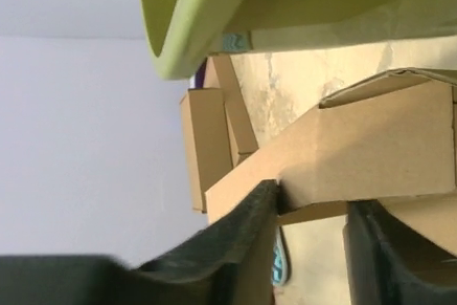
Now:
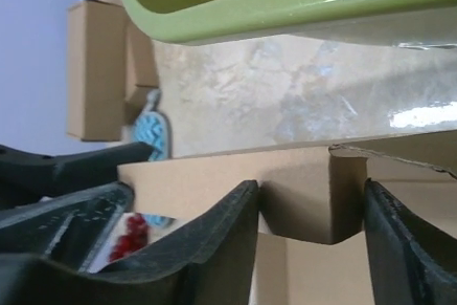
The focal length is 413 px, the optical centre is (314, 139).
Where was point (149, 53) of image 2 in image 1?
[246, 123]
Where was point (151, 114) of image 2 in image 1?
hidden
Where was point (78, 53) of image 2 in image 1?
[190, 136]
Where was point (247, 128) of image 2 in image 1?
hidden
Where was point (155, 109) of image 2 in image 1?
hidden
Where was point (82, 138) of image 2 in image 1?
[202, 210]
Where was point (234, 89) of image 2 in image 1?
hidden
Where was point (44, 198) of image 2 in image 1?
hidden
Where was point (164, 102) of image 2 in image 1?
hidden
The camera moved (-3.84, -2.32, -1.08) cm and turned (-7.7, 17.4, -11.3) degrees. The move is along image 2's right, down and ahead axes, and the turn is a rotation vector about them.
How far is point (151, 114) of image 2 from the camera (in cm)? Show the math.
In image 1: hidden, so can't triangulate
Depth by eye ≈ 53.6 cm
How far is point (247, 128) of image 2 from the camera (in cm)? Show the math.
In image 1: hidden, so can't triangulate
Depth by eye ≈ 39.7 cm
